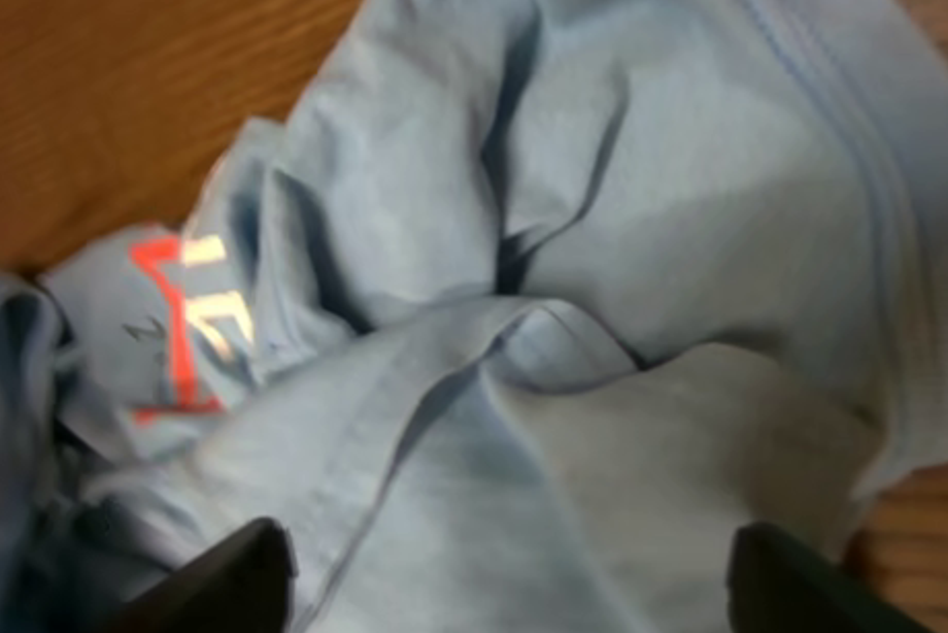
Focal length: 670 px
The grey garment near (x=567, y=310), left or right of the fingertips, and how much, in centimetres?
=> right by 1.3 centimetres
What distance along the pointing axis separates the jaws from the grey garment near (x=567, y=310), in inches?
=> 2.8 inches
